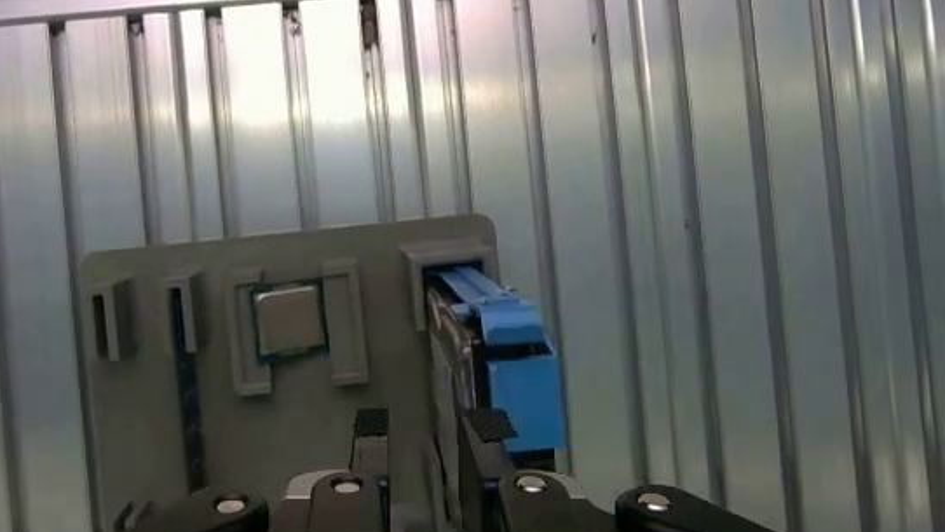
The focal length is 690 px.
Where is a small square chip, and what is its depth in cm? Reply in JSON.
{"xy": [286, 316], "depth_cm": 33.6}
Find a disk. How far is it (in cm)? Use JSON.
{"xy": [501, 358], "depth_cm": 19.8}
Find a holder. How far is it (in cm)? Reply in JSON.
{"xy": [145, 447], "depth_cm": 34.1}
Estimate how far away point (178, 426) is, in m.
0.341
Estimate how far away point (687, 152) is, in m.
0.366
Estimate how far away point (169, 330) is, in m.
0.332
